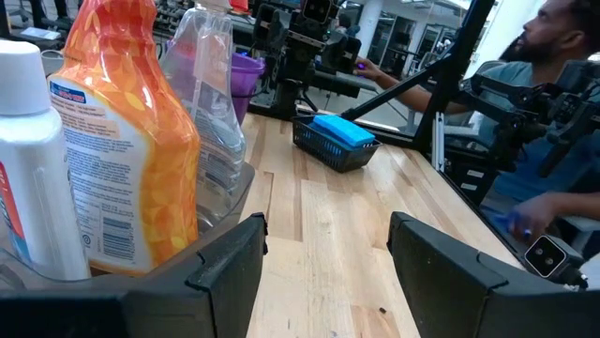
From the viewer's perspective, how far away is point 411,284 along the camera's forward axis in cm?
9.0

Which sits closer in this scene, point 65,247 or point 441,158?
point 65,247

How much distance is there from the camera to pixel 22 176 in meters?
0.14

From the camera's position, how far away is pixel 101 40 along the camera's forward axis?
0.658 ft

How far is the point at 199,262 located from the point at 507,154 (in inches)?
37.15

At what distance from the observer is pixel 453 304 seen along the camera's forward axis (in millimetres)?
70

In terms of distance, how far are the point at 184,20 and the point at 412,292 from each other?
0.26m

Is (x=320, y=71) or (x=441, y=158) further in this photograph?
(x=320, y=71)

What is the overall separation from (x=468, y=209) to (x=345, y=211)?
0.26 metres

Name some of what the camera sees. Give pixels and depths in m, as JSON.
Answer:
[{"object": "black basket", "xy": [326, 156], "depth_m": 0.553}]

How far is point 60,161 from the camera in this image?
0.15 metres

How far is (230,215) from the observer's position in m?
0.29

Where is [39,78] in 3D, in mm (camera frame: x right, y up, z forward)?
(-126, 45, 144)

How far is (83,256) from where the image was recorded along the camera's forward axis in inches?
7.33

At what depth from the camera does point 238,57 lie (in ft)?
1.93

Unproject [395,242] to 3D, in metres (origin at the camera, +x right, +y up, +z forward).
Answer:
(0.031, -0.024, 0.101)

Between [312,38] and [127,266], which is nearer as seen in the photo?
[127,266]

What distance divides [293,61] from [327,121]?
0.594 ft
